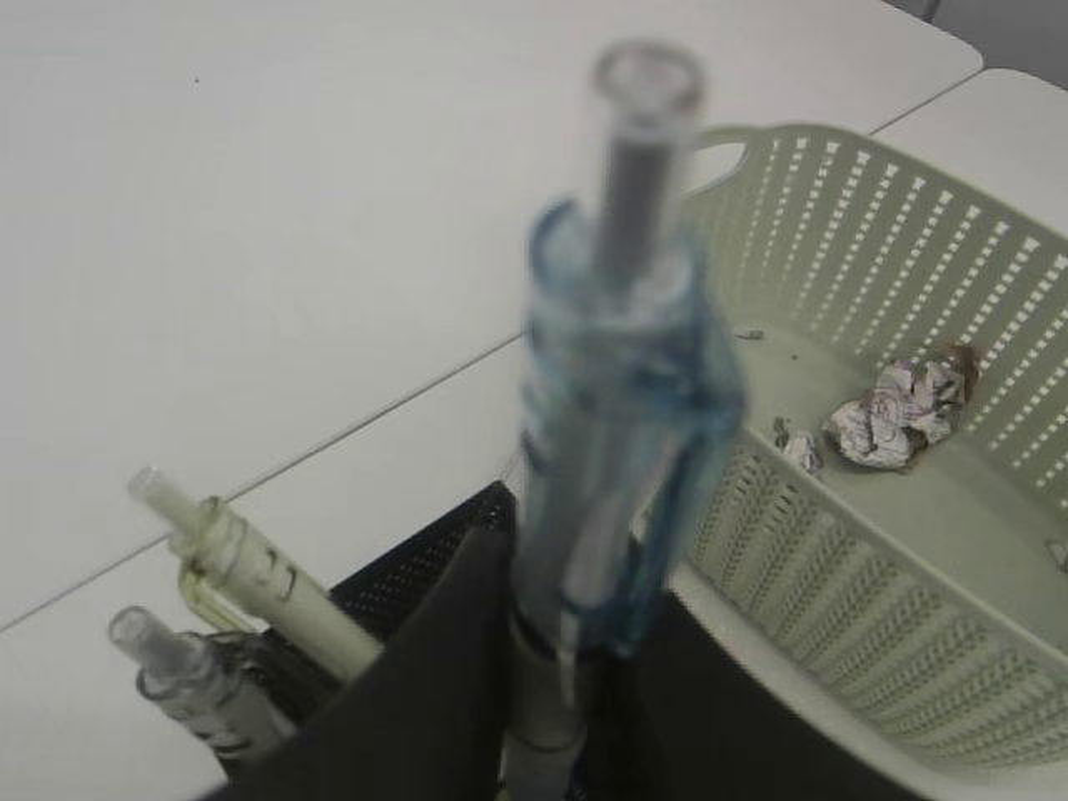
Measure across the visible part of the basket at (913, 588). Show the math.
True span ≈ 20.7 cm
Opposite edges: (877, 144), (877, 728)
Span in the image = 728 - 144 = 584 px
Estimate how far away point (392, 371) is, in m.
0.332
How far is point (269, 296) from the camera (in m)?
0.353
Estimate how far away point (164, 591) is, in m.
0.261
